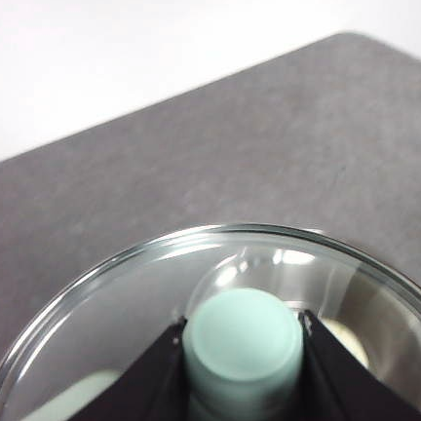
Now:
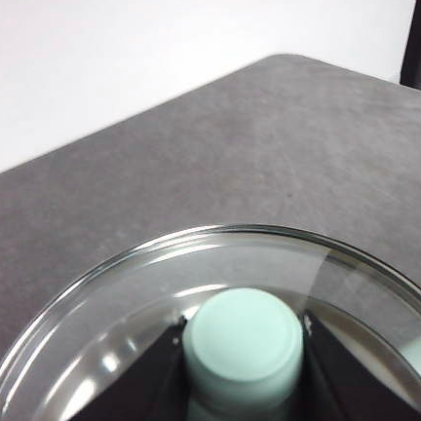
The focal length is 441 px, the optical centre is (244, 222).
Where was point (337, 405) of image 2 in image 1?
on the gripper
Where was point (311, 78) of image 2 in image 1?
[374, 60]
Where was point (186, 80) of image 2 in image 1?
[261, 52]
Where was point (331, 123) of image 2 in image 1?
[388, 106]
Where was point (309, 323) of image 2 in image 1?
on the gripper
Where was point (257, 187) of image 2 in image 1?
[317, 158]
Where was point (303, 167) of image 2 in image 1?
[358, 144]
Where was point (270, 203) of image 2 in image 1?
[327, 173]
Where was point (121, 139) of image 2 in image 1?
[203, 102]
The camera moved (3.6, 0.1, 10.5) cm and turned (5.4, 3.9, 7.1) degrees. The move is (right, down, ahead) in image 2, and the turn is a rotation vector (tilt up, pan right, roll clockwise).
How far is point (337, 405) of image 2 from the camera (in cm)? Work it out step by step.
Match in image 1: it moves with the camera, so can't triangulate
Depth ~ 8.7 cm
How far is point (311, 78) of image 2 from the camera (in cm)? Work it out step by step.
Match in image 1: (374, 60)
Lens distortion: small
Without the rotation = (374, 60) rotated by (-5.4, -3.9, -7.1) degrees = (321, 96)
Shift in y = 96 - 78 = 18 px
Pixels from centre = 96 - 222 = -126 px
Depth = (focal length * move down - pixels from centre * move ahead) / shift = (441 * 0.1 - (-126) * 10.5) / 18 = (44.1 - (-1323)) / 18 = 1367.1 / 18 = 75.9 cm
